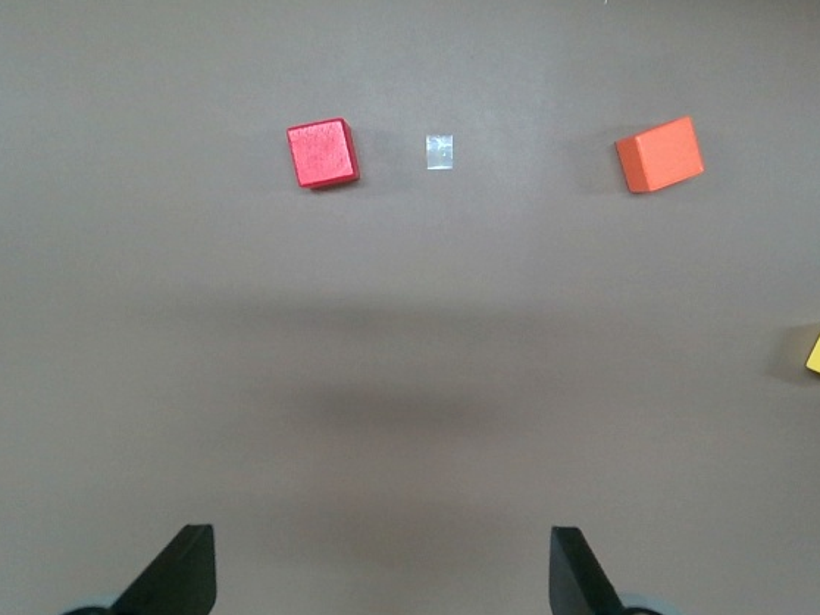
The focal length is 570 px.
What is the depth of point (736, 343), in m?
0.571
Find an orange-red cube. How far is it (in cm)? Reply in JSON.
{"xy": [662, 155], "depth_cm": 48.5}
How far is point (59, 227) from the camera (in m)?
0.530
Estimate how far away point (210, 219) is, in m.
0.533
